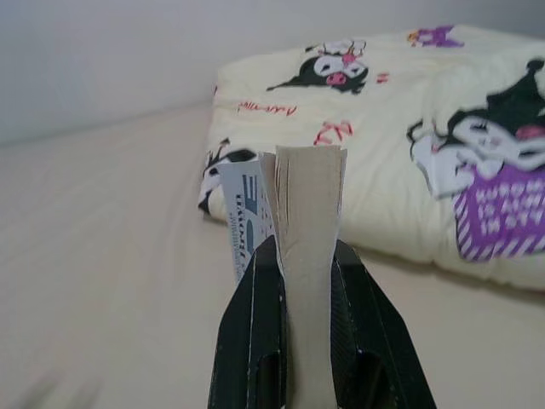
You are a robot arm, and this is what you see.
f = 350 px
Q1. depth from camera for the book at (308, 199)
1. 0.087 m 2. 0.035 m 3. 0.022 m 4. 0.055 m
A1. 1. 0.087 m

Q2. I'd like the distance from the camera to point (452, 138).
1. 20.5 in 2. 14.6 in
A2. 2. 14.6 in

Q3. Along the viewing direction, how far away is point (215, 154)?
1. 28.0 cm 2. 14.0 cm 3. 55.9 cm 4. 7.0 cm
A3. 3. 55.9 cm

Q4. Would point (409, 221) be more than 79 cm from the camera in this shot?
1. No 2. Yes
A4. 1. No

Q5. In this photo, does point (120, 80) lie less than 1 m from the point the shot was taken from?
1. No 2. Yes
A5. 2. Yes

